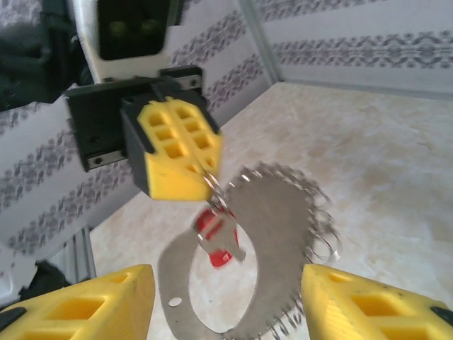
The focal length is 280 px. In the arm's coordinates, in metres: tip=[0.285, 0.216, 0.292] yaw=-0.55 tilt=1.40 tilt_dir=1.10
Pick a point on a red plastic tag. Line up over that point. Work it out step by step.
Red plastic tag: at (219, 258)
Where the gripper would land: below the image
Error right in the image ≈ -0.030 m
Error up in the image ≈ 0.052 m
Image right, in the arm's axes = (cos(yaw), sin(yaw)) = (cos(-0.55), sin(-0.55)) = (0.853, -0.523)
Image up, in the arm's axes = (-sin(yaw), cos(yaw)) = (0.523, 0.853)
Move = error right × image right + error up × image up = -0.030 × (0.853, -0.523) + 0.052 × (0.523, 0.853) = (0.002, 0.060) m
Goal = tip + move = (0.285, 0.216) + (0.002, 0.060) = (0.287, 0.276) m
Distance to move = √(0.002² + 0.060²) = 0.060 m
Lined up before the move (within 0.02 m)? 0.060 ≥ 0.02, so no
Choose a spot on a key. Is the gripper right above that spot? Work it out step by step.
Key: at (216, 237)
Where the gripper would land: below the image
Error right in the image ≈ -0.022 m
Error up in the image ≈ 0.052 m
Image right, in the arm's axes = (cos(yaw), sin(yaw)) = (cos(-0.55), sin(-0.55)) = (0.853, -0.523)
Image up, in the arm's axes = (-sin(yaw), cos(yaw)) = (0.523, 0.853)
Move = error right × image right + error up × image up = -0.022 × (0.853, -0.523) + 0.052 × (0.523, 0.853) = (0.008, 0.056) m
Goal = tip + move = (0.285, 0.216) + (0.008, 0.056) = (0.293, 0.272) m
Distance to move = √(0.008² + 0.056²) = 0.057 m
Lined up (within 0.02 m)? 0.057 ≥ 0.02, so no
